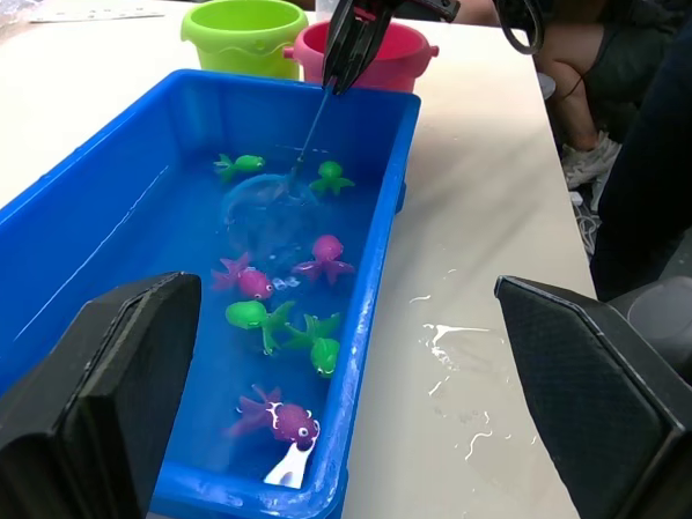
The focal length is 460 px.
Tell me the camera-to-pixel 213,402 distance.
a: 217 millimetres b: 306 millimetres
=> a
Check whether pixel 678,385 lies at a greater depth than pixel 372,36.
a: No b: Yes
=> a
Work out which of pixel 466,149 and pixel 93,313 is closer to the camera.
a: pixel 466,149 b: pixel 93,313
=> b
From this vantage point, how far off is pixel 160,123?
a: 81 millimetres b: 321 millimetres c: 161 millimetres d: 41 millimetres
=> b
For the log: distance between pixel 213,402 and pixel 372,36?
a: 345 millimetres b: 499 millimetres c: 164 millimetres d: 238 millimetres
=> d
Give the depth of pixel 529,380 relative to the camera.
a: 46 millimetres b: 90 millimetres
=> b
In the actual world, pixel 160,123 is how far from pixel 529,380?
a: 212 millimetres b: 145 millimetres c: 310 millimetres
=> c
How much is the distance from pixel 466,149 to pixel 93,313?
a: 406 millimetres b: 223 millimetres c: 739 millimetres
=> a
